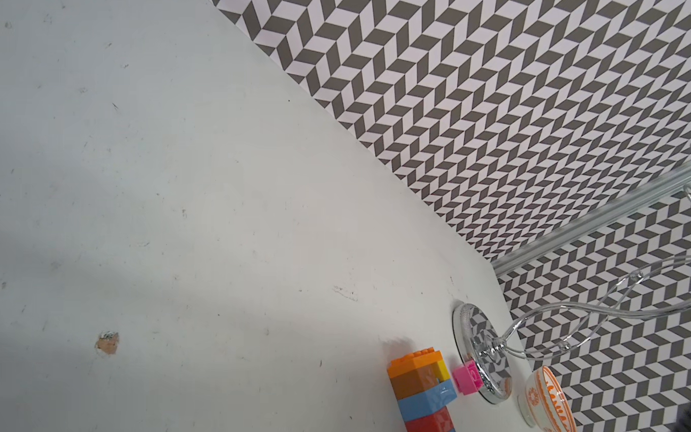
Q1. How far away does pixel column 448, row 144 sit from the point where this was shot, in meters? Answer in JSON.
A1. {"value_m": 0.618}

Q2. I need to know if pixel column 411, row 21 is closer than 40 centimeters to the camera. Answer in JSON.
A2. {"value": false}

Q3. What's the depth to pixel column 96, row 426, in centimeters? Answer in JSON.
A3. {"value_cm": 13.9}

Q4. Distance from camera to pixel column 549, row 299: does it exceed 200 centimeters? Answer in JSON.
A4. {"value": false}

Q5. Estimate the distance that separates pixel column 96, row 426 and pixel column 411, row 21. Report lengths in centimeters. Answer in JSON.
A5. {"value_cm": 49.8}

